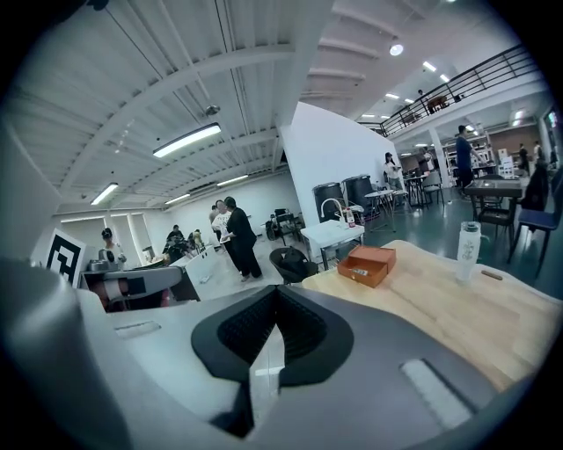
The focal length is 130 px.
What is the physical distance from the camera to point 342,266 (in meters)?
0.665

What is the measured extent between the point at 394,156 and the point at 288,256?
5035 millimetres

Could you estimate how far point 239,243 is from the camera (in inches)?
83.52

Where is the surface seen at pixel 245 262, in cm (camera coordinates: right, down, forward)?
(-58.6, 68.2, 221.0)

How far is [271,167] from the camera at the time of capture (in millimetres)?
4547

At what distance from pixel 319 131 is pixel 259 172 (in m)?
2.546

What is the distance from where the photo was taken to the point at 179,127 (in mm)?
1566

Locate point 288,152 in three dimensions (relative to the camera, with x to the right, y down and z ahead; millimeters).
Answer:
(150, -1308, 2313)

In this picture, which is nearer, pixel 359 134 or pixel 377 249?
pixel 377 249

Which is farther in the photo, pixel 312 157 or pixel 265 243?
pixel 265 243

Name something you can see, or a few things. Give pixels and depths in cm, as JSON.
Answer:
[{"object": "box", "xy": [369, 263], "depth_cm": 62.4}]

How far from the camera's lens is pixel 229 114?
5.763 ft

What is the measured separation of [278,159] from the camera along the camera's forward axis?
4071 millimetres

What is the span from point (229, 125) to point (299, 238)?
315.4cm

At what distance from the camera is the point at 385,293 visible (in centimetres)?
43.8

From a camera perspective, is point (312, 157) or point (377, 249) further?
point (312, 157)

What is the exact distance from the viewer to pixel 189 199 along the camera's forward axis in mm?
4532

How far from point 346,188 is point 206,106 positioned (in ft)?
10.419
